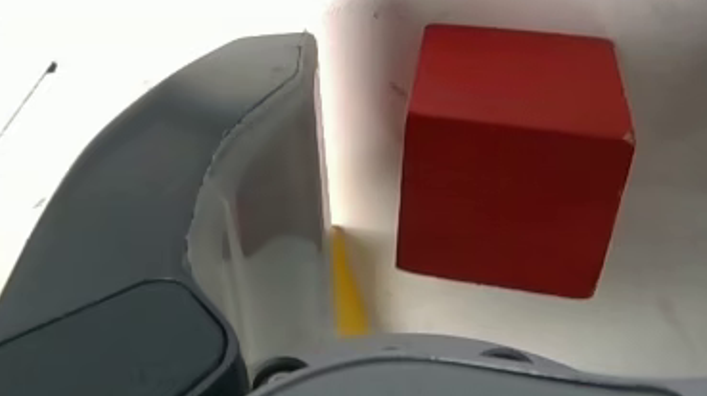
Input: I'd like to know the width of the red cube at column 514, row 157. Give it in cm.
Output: 4.0 cm wide.
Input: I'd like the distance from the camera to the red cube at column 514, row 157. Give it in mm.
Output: That's 136 mm.
